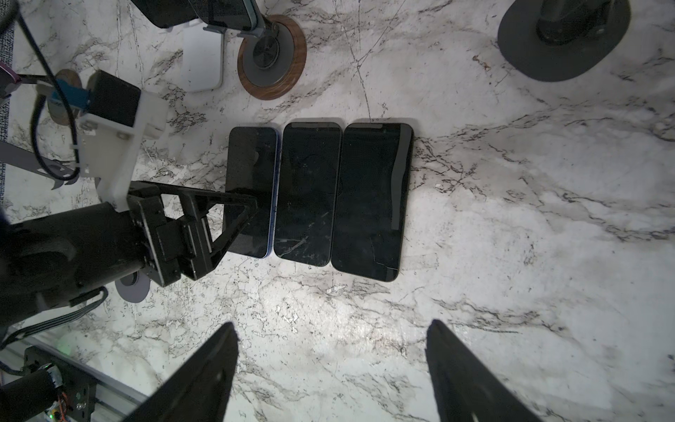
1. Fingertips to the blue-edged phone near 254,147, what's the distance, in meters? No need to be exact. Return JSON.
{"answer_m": 0.24}
